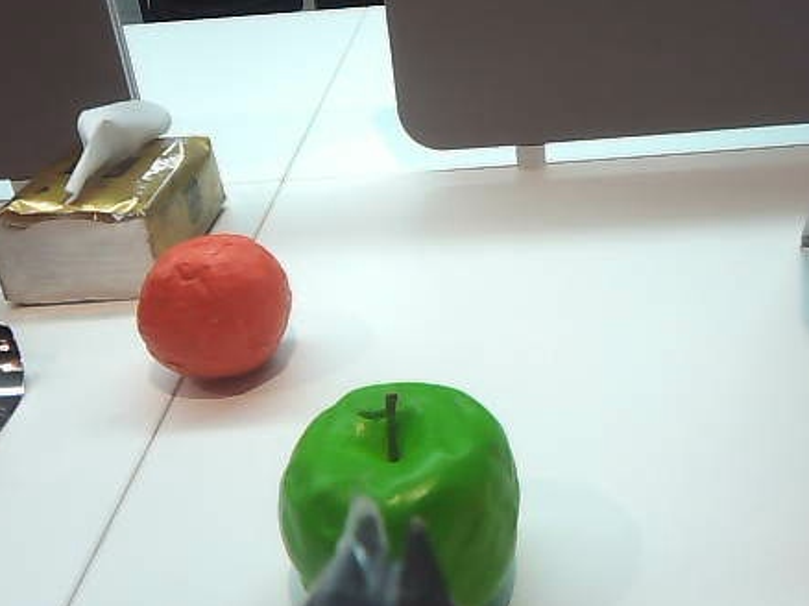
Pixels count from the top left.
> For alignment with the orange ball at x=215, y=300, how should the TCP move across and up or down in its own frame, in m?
Move the gripper 0.111 m to the left and 0.142 m down.
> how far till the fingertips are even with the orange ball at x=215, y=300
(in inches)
Still 10.1 in.
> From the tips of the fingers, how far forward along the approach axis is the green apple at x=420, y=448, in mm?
130 mm along the approach axis.
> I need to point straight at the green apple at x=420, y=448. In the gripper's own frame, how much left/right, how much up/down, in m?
Aligning the claw with the green apple at x=420, y=448 in the gripper's frame takes 0.008 m to the left and 0.111 m down.
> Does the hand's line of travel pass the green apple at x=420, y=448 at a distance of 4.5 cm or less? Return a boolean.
false
